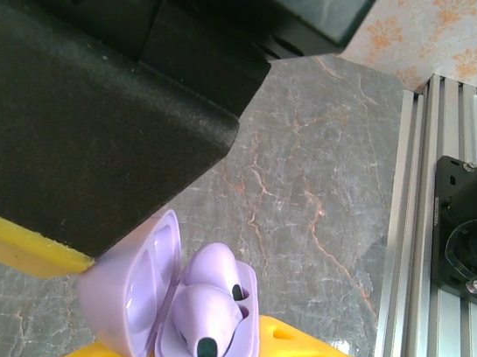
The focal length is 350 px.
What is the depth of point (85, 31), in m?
0.050
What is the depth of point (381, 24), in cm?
55.5
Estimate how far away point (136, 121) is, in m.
0.052
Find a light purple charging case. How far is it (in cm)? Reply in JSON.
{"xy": [128, 292], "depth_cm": 6.3}
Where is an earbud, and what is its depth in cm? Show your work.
Pixel: (207, 315)
Opposite edges: (188, 350), (218, 289)
Span in the image = √((218 - 188)² + (350 - 289)²) = 68 px
Actual span ≈ 1.2 cm
Depth = focal length · actual span / span in the image = 350 · 1.2 / 68 = 6.2 cm
